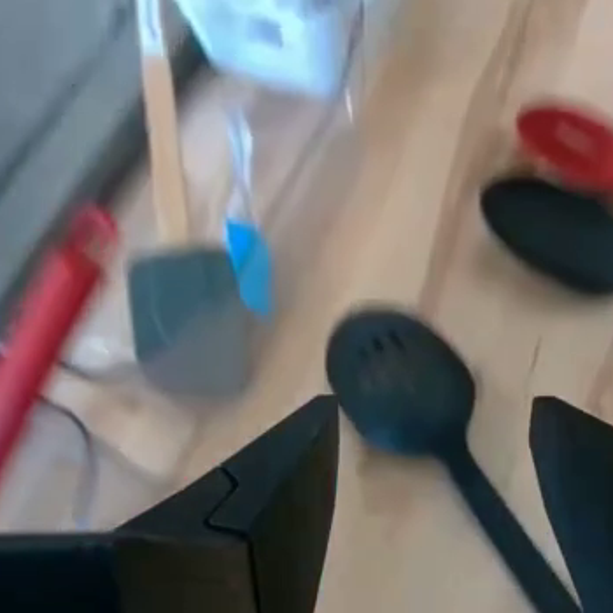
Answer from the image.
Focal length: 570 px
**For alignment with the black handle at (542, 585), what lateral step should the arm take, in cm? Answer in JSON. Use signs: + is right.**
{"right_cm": 6.4}

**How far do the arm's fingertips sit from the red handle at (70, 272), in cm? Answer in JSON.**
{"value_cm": 15.4}

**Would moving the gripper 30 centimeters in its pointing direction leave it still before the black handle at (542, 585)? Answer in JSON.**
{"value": false}

